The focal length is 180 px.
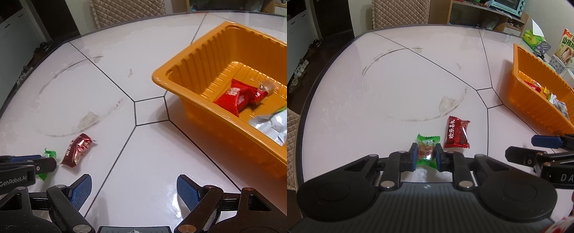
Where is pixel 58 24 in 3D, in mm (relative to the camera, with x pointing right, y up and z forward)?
(-1345, 1553, 2421)

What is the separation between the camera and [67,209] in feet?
0.210

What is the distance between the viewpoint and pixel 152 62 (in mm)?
321

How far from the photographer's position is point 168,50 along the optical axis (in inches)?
13.38

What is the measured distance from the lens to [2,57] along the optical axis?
1623 millimetres

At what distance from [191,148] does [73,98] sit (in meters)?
0.219

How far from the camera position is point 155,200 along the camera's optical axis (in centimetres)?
17.1

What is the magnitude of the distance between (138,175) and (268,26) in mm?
533

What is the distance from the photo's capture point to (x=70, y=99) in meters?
0.304

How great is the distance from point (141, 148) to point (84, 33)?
4.413 feet

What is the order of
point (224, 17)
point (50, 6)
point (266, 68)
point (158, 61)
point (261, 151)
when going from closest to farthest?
1. point (261, 151)
2. point (266, 68)
3. point (158, 61)
4. point (224, 17)
5. point (50, 6)

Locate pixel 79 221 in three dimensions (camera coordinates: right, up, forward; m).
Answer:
(-0.024, -0.040, 0.057)

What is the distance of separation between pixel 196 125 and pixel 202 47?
0.104 metres

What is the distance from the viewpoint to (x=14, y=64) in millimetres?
1861

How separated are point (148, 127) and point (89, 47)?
311 millimetres

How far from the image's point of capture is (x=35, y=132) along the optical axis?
0.892ft

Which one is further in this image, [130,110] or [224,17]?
[224,17]

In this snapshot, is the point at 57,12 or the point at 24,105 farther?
the point at 57,12

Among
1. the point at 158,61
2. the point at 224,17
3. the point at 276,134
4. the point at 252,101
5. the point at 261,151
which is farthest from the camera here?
the point at 224,17

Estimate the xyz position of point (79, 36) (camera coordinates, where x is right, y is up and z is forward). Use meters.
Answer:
(-0.199, 0.260, 0.505)

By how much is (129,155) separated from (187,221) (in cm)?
15.6

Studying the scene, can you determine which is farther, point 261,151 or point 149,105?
point 149,105

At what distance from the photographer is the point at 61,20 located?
2.362m
